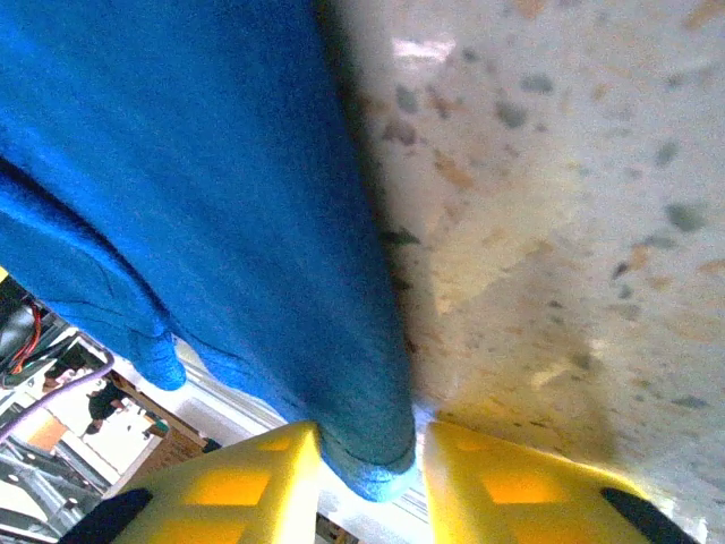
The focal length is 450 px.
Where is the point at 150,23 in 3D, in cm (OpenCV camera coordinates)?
(-1.9, -2.3, 3.9)

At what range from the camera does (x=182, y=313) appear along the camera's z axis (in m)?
0.105

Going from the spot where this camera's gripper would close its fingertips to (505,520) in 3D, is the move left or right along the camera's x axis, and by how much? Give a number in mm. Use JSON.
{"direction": "right", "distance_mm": 17}

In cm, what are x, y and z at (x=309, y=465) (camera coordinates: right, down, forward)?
(-1.0, 3.6, 8.4)

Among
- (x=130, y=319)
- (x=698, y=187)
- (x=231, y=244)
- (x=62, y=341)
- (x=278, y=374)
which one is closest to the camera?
(x=698, y=187)

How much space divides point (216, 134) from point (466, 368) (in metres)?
0.045

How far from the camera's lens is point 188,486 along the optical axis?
6.6cm

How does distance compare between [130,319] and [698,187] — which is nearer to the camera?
[698,187]

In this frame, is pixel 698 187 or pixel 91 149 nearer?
pixel 698 187

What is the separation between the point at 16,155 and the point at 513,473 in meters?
0.108

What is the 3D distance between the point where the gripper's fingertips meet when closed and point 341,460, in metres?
0.008

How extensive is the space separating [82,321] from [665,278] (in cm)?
16.0

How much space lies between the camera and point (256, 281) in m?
0.066

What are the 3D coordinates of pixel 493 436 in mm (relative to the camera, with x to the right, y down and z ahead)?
(23, 29, 80)

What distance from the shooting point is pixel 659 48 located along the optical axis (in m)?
0.024

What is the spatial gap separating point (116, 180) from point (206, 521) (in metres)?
0.053

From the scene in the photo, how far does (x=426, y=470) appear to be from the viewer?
92 millimetres

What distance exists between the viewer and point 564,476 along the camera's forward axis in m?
0.066

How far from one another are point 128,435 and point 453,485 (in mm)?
5257

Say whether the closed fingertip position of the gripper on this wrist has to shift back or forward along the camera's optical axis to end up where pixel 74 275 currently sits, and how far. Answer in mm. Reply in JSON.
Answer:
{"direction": "forward", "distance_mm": 31}

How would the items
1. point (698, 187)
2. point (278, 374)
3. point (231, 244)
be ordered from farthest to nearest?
point (278, 374)
point (231, 244)
point (698, 187)

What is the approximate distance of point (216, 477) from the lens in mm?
71

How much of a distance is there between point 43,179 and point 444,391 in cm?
8.9

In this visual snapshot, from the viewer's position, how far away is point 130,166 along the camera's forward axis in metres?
0.064

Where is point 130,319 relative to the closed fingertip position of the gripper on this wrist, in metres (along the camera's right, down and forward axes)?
(-0.065, -0.023, 0.028)

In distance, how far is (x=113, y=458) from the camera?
4.418 meters
